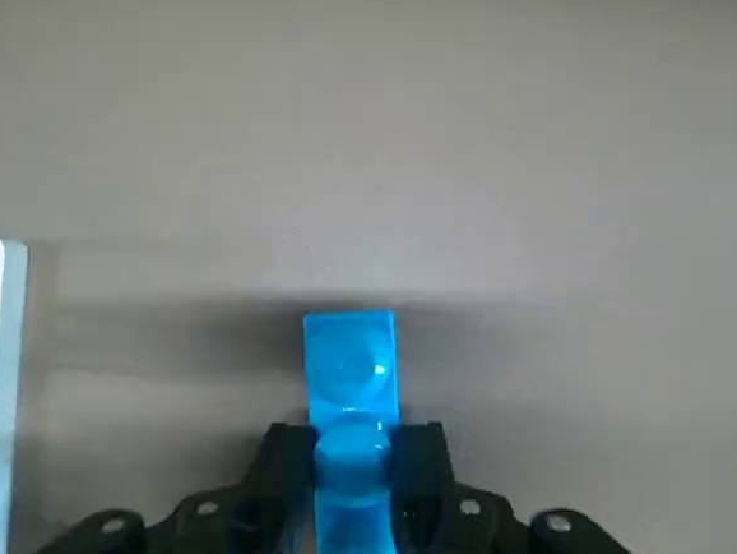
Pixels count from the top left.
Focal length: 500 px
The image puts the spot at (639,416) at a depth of 20.5 cm.
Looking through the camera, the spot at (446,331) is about 20.8 cm away.
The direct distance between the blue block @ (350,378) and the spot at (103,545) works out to 7.0 cm.
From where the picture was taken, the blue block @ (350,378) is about 14.1 cm away.
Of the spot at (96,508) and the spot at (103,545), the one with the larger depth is the spot at (96,508).
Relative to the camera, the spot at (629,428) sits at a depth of 20.5 cm.
